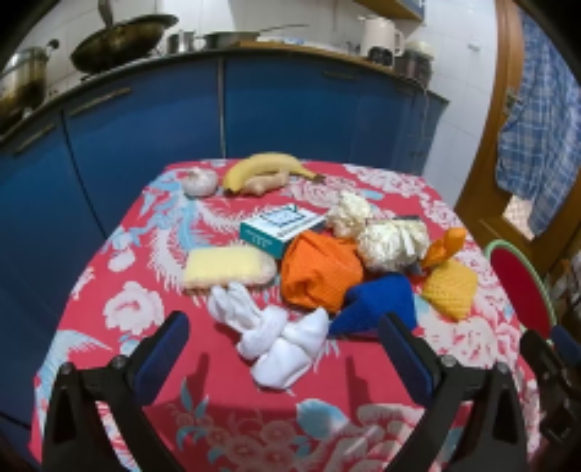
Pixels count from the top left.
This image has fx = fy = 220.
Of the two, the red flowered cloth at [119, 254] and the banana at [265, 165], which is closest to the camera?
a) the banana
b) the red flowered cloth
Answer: b
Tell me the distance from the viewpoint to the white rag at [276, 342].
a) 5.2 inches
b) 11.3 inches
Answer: a
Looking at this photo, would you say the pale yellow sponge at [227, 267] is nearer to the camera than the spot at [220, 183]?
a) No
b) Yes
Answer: b
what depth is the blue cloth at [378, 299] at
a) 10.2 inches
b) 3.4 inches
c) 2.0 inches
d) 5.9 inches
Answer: d
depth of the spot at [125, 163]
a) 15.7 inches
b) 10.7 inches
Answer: a
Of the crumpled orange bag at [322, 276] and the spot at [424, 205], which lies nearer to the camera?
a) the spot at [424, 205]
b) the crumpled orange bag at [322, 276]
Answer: b
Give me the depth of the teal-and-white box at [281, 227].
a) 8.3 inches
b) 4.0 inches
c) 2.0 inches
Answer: a
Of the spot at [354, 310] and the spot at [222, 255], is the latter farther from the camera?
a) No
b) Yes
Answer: b
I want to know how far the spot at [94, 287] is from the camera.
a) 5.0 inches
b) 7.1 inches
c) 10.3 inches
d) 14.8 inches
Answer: b
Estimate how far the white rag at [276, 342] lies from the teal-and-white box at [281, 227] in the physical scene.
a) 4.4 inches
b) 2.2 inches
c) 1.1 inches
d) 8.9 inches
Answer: a
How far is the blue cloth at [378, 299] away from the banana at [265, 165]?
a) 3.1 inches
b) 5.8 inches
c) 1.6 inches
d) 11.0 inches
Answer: d
